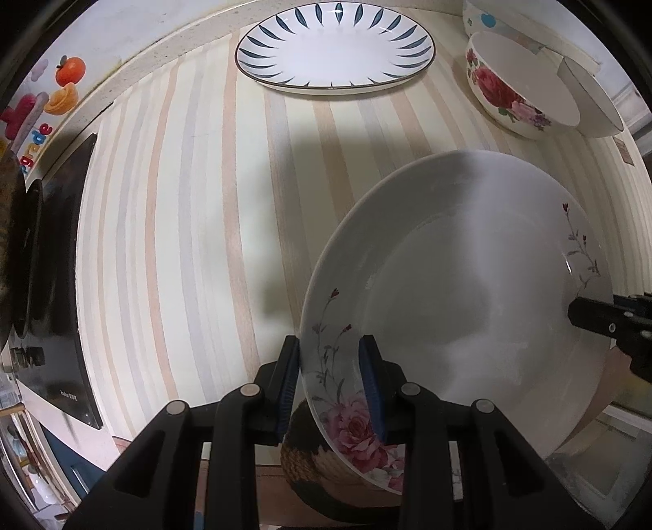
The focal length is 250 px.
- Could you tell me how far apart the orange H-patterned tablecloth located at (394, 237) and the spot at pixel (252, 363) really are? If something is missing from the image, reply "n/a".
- n/a
